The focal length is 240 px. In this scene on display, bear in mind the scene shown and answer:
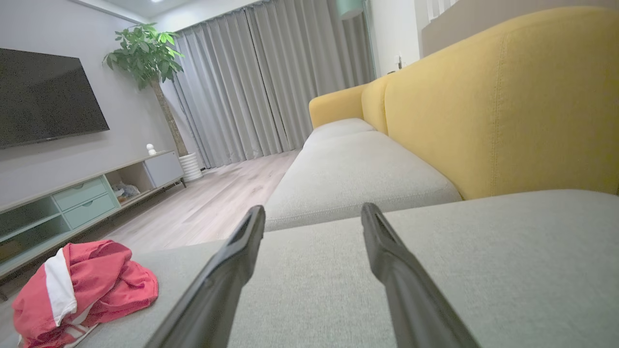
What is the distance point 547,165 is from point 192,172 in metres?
3.493

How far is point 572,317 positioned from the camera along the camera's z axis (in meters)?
0.192

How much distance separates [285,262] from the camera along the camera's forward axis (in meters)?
0.362

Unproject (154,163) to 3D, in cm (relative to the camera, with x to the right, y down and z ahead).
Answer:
(-169.2, -32.7, 257.1)

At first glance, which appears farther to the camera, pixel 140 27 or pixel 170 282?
pixel 140 27

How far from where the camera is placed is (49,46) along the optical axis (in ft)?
6.530

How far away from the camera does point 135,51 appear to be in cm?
266.1

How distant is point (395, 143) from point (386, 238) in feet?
3.562

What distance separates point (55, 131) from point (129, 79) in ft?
4.121

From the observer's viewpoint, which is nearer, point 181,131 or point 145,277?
point 145,277

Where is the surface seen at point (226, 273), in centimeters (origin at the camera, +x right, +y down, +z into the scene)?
(-2.6, 2.5, 7.5)

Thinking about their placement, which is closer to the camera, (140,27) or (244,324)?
(244,324)

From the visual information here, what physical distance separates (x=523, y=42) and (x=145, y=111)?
3636mm

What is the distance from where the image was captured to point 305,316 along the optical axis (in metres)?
0.260

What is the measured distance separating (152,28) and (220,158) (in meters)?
1.876

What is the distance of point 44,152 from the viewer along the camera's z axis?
1.875m

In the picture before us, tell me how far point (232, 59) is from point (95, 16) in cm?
157.7

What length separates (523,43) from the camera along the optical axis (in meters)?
0.428

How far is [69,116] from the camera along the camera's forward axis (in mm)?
2034

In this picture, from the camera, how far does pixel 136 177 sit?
250.6 cm

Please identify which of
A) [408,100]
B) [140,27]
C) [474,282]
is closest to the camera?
[474,282]

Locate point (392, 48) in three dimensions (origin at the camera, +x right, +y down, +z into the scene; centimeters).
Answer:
(76.3, -134.1, 217.8)

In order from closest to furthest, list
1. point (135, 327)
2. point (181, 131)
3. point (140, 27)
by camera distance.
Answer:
point (135, 327), point (140, 27), point (181, 131)
